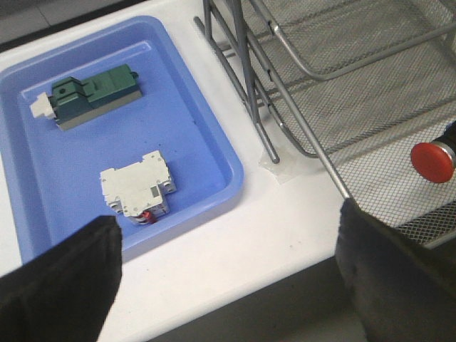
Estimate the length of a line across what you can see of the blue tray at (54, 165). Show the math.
Actual size: about 25.8 cm
Opposite edges: (7, 183), (206, 103)
Apparent size = sqrt((206 - 7)^2 + (183 - 103)^2) = 214 px
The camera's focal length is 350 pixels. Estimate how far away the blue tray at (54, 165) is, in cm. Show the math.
Distance = focal length * actual size / apparent size = 350 * 25.8 / 214 = 42.2 cm
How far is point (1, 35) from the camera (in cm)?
54.8
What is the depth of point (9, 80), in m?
0.501
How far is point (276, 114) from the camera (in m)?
0.382
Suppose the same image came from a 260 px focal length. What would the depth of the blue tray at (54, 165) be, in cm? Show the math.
Distance = focal length * actual size / apparent size = 260 * 25.8 / 214 = 31.3 cm
